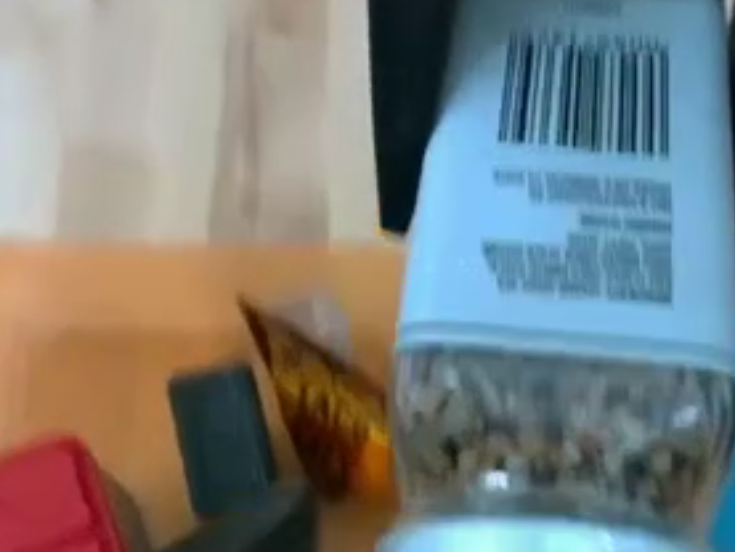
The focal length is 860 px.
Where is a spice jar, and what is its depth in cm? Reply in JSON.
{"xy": [566, 378], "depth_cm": 10.1}
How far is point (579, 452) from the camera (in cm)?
9.9
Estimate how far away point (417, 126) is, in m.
0.119
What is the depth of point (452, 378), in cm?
10.2
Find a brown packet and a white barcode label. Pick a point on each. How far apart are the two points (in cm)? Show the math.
Brown packet: at (330, 396), depth ~ 33.3 cm
White barcode label: at (582, 102), depth ~ 11.9 cm
Offset across the image ~ 8.9 cm
Depth offset = 33.3 - 11.9 = 21.4 cm
Distance = sqrt(offset across the image**2 + depth offset**2) = sqrt(8.9**2 + 21.4**2) = 23.2 cm
